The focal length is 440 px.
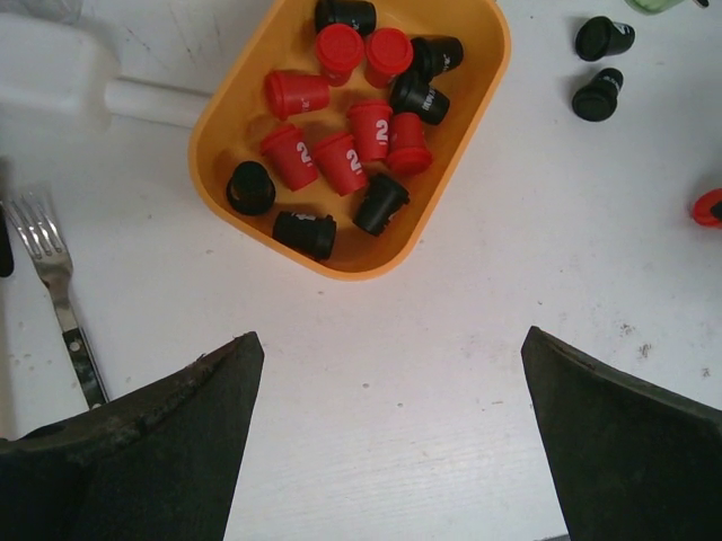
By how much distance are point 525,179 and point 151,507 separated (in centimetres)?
38.1

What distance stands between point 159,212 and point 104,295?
0.074 meters

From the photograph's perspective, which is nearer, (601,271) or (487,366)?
(487,366)

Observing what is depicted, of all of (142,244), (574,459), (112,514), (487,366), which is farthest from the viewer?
(487,366)

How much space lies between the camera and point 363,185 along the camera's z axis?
33.9 centimetres

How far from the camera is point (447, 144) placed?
1.143 ft

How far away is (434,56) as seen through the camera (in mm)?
348

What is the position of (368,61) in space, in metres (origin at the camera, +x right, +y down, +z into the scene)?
(0.005, -0.160, 0.334)

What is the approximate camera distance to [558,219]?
0.391 m

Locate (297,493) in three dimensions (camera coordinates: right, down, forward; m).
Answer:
(-0.049, 0.169, 0.336)

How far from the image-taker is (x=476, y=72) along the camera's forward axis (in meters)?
0.361

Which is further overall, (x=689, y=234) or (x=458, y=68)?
(x=689, y=234)

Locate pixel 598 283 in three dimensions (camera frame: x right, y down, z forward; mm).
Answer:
(212, 10, 393)

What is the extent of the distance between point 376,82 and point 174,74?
160 mm

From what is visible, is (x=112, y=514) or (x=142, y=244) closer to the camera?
(x=112, y=514)

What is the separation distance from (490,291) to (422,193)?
11.0 centimetres

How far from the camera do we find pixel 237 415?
0.123 metres

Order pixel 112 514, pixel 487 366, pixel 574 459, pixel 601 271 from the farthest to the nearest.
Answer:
pixel 601 271 → pixel 487 366 → pixel 574 459 → pixel 112 514

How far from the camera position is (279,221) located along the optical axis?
0.325m

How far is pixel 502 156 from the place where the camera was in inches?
15.24

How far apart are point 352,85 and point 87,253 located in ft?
0.803

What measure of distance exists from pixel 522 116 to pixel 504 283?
5.96 inches

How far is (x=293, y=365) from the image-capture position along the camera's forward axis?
1.127ft
